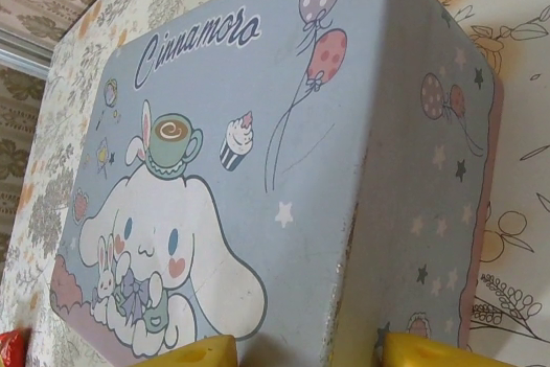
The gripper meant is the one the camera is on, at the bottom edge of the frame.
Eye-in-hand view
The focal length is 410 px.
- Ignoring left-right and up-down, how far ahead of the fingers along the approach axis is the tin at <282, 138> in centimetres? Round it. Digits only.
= 3
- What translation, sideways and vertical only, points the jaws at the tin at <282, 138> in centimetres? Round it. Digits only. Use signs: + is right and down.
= -1, -4
